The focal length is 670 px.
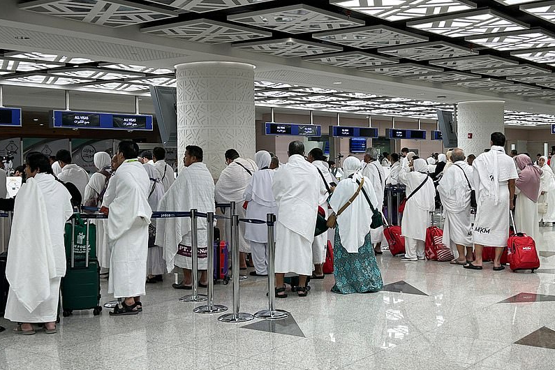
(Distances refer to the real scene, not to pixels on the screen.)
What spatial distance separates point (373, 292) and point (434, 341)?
2.46 meters

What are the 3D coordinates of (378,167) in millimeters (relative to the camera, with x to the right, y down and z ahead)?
(2160, -382, 14327)

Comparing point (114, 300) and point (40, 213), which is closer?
point (40, 213)

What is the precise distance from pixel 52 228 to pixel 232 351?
7.20 ft

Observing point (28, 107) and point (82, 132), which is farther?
point (82, 132)

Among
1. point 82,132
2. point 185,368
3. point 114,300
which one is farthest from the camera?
point 82,132

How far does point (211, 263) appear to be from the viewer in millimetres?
7559

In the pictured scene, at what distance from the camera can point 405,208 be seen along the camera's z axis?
36.7ft

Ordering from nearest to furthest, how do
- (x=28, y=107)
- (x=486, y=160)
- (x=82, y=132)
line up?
(x=486, y=160)
(x=28, y=107)
(x=82, y=132)

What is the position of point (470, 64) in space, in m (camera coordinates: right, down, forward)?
(4.22, -2.64, 14.62)

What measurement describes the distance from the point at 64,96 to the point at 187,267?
13368mm

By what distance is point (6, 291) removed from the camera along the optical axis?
22.9 feet

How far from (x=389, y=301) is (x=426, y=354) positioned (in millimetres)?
2322

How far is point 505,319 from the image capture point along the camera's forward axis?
6682mm

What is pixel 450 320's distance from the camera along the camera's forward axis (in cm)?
665

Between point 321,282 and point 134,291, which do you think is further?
point 321,282

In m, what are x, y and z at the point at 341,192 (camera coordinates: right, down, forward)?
(0.78, 0.09, 8.12)

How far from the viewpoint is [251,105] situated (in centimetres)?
1291

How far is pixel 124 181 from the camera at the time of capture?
7060mm

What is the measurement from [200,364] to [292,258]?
8.83ft

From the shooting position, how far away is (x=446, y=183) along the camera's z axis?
10.5 meters

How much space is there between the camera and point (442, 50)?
1274 centimetres

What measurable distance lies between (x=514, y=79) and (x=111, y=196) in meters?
13.4
